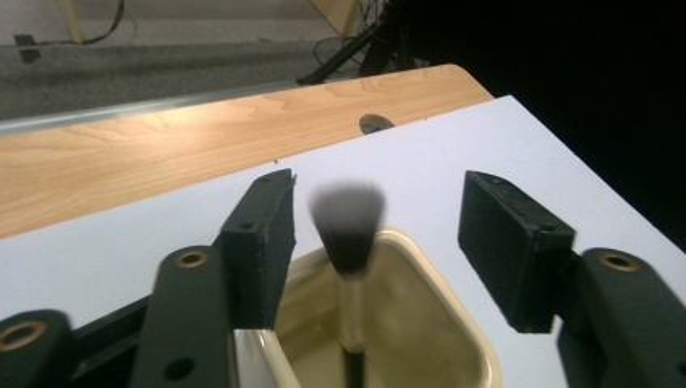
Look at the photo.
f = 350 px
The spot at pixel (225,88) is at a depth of 54 inches.
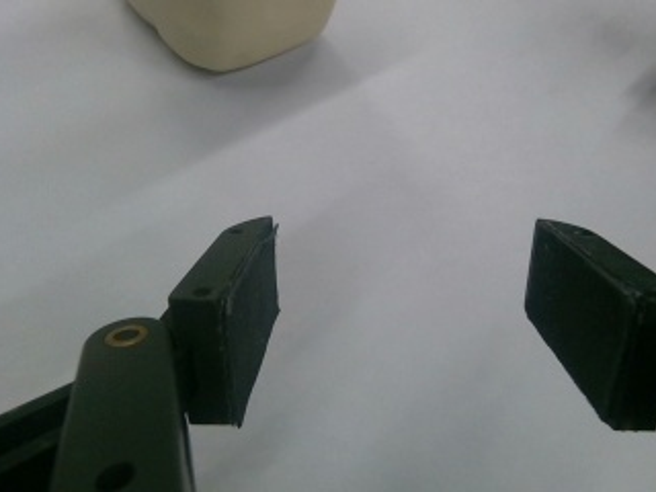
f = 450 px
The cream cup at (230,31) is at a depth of 7 inches.
